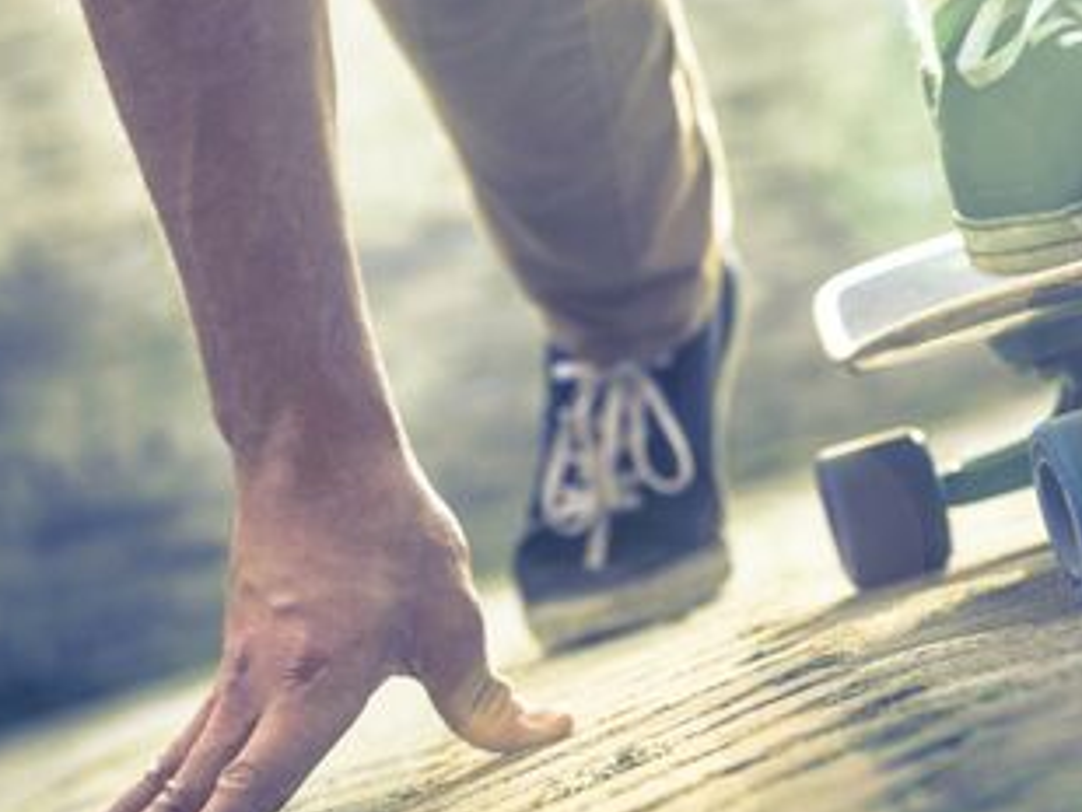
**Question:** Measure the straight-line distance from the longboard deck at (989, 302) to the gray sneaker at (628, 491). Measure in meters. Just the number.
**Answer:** 0.51

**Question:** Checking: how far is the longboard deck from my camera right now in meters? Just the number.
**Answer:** 1.44

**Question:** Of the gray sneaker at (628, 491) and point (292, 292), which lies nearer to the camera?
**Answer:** point (292, 292)

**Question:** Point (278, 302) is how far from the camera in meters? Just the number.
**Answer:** 1.35

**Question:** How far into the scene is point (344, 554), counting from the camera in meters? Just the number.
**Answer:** 1.36

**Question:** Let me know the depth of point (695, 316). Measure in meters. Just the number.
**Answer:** 1.90

